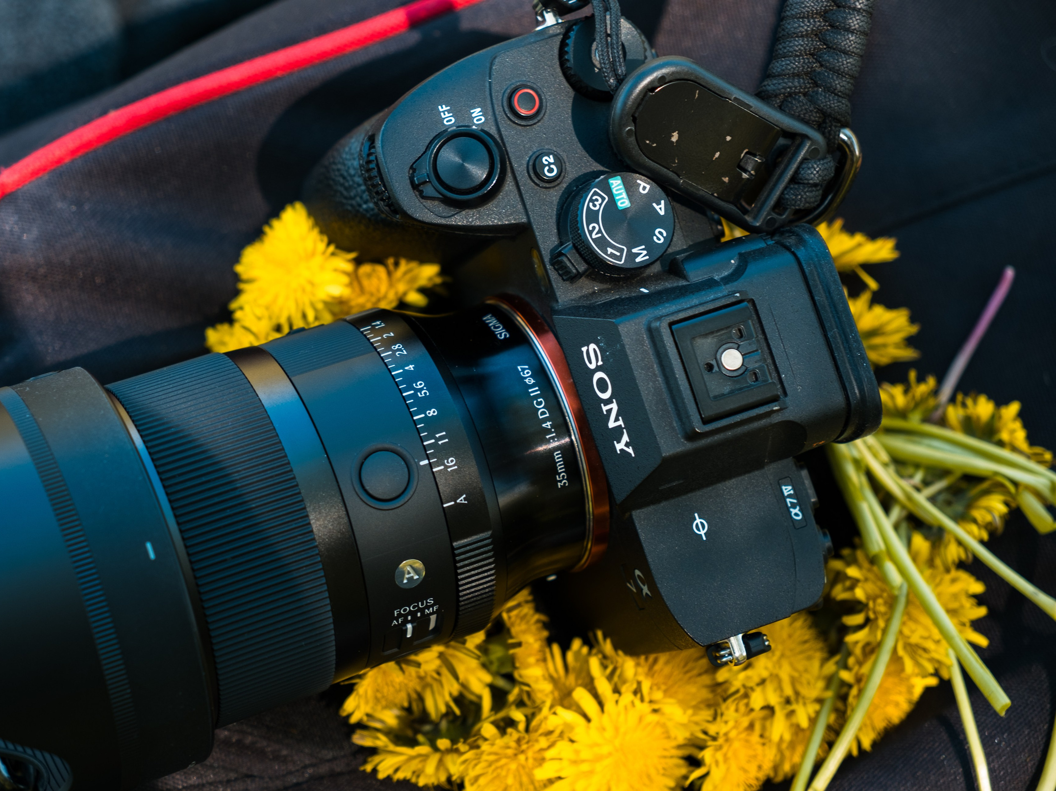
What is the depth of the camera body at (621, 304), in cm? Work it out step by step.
Opposite edges: (469, 55), (817, 600)
Physical span ≈ 13.8 cm
Span in the image = √((817 - 469)² + (600 - 55)²) = 647 px
Focal length ≈ 2610 px
Depth = focal length · physical span / span in the image = 2610 · 13.8 / 647 = 55.7 cm
